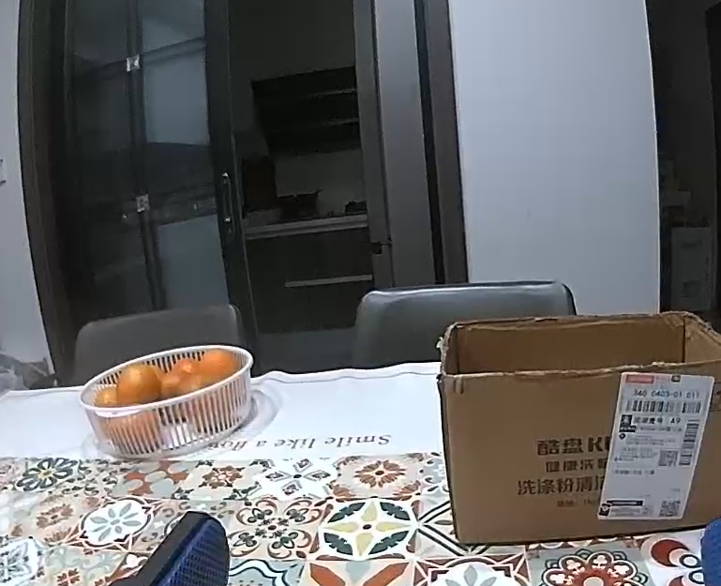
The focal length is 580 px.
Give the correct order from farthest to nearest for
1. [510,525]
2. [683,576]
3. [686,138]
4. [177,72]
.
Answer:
[686,138] > [177,72] > [510,525] > [683,576]

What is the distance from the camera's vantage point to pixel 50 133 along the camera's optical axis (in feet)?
6.208

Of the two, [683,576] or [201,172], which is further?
[201,172]

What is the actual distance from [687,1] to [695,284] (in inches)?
77.35

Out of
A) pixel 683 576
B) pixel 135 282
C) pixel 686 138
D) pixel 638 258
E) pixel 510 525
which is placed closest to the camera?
pixel 683 576

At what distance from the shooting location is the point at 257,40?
11.782 ft

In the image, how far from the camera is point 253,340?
1935mm

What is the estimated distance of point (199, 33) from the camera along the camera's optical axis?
175.9cm

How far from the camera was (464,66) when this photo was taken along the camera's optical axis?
1.544 meters

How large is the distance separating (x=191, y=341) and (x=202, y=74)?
116.1cm

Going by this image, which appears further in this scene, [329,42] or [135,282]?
[329,42]

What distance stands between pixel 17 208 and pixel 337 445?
183.3 centimetres

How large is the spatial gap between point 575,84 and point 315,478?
1.376 metres

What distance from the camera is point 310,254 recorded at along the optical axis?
3688 mm

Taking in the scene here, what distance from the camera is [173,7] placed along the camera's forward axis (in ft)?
5.759

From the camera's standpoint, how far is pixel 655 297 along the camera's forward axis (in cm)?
157.5

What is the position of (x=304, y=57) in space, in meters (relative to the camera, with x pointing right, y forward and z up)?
(-0.417, 3.601, 1.555)

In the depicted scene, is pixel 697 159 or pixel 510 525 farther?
pixel 697 159

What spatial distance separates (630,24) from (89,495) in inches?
67.20

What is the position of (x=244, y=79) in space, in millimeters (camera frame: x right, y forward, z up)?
(-823, 3677, 1442)

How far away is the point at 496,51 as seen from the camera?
4.975 feet

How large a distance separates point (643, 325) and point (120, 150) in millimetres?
1875

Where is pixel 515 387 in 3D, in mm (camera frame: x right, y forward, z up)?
(107, 386, -65)
